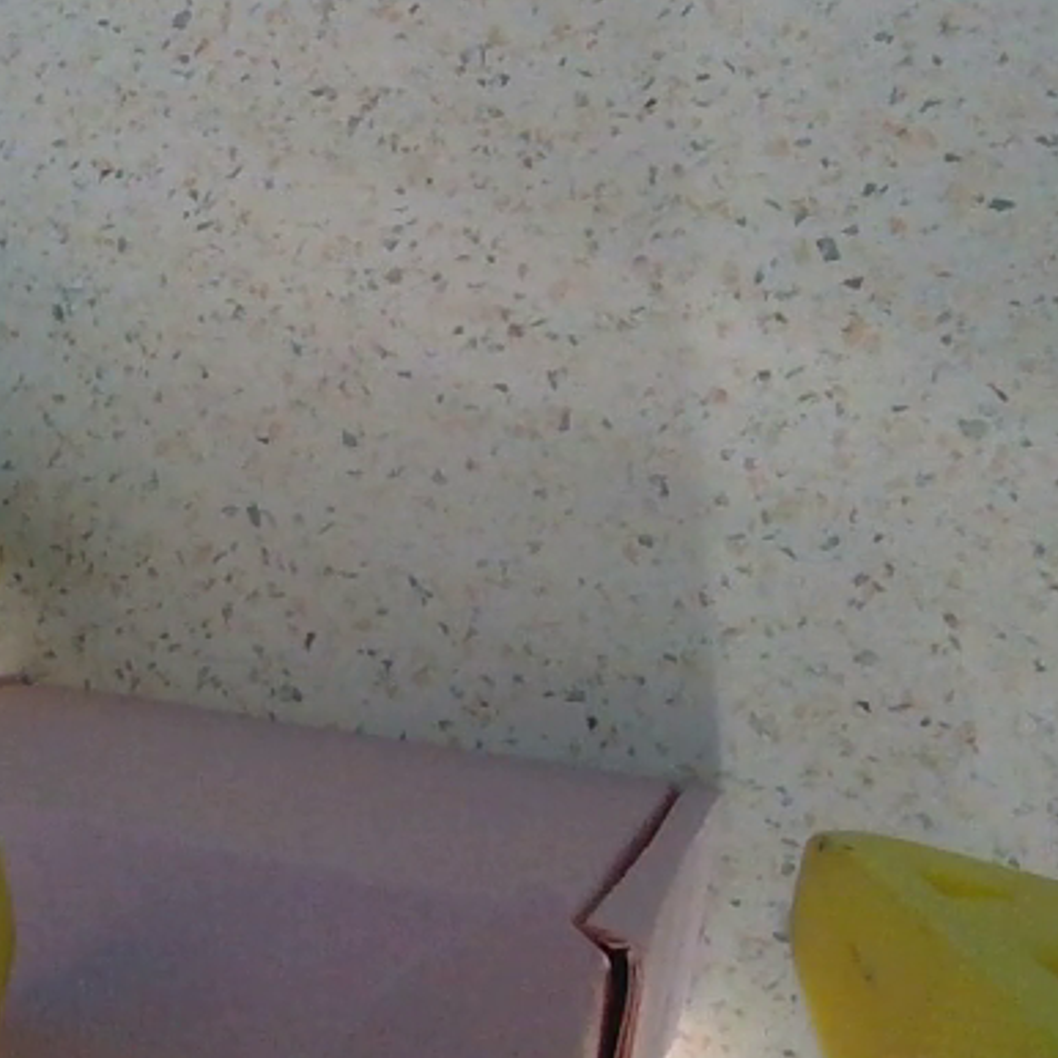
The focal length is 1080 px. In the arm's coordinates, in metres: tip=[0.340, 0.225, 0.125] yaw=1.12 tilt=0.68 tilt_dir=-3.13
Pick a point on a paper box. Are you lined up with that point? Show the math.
Paper box: pixel (289, 930)
Where the gripper would land if lowered vertically: (485, 834)
Offset right in the picture ~ -0.015 m
Offset up in the picture ~ -0.007 m
Picture right, in the arm's axes = (cos(yaw), sin(yaw)) = (cos(1.12), sin(1.12)) = (0.436, 0.900)
Picture up, in the arm's axes = (-sin(yaw), cos(yaw)) = (-0.900, 0.436)
Move = offset right * picture right + offset up * picture up = -0.015 * (0.436, 0.900) + (-0.007) * (-0.900, 0.436) = (0.000, -0.017) m
Goal = tip + move = (0.340, 0.225) + (0.000, -0.017) = (0.340, 0.208) m
Length of the move = sqrt(0.000**2 + (-0.017)**2) = 0.017 m
Lined up (within 0.02 m)? 0.017 < 0.02, so yes
